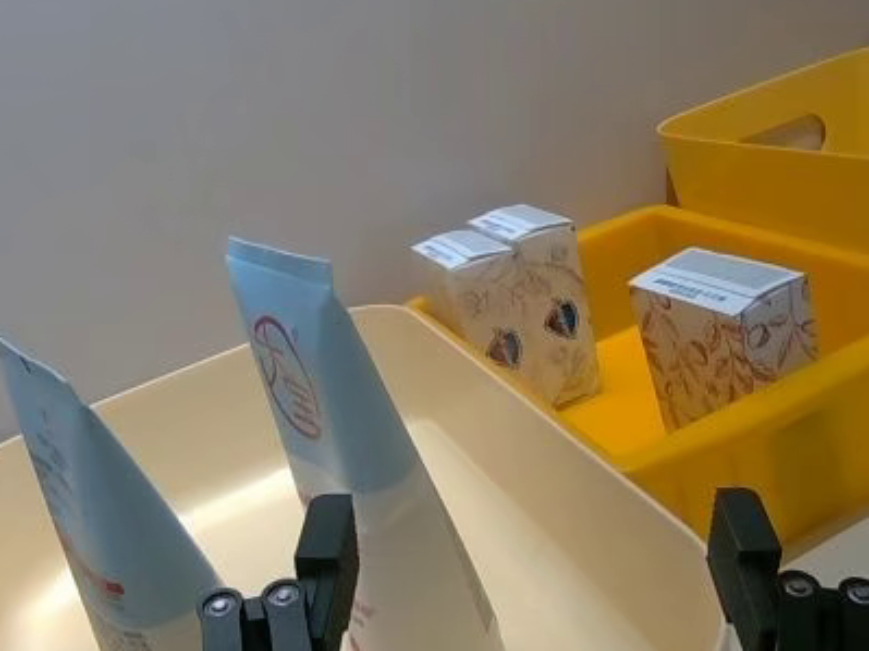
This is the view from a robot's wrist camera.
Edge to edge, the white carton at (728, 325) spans 6.8 cm.
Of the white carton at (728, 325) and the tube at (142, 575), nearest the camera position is the tube.
